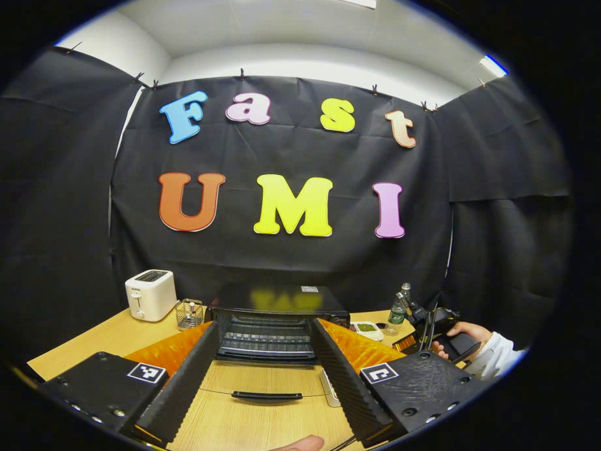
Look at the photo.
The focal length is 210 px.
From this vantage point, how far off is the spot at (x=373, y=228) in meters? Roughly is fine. 0.88
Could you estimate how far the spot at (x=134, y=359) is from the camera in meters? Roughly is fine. 0.06
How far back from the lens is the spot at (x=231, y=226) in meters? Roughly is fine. 0.79
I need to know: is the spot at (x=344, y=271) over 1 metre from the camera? no
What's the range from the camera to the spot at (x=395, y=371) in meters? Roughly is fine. 0.06
